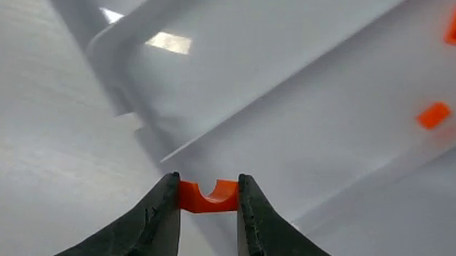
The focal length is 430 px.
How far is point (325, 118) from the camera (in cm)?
26.6
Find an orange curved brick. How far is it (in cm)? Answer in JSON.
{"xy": [221, 199], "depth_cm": 14.1}
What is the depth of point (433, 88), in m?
0.254
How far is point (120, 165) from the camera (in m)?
0.292
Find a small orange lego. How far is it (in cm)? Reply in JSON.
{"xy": [437, 112], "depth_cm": 24.9}
